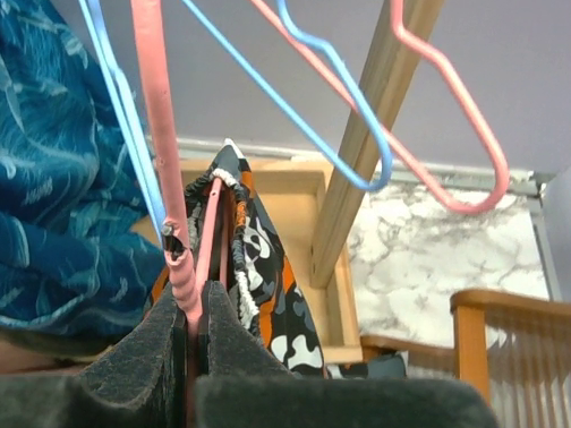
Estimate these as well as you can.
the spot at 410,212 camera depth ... 626 millimetres.
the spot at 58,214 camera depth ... 218 millimetres.
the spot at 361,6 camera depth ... 476 millimetres.
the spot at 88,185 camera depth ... 251 millimetres.
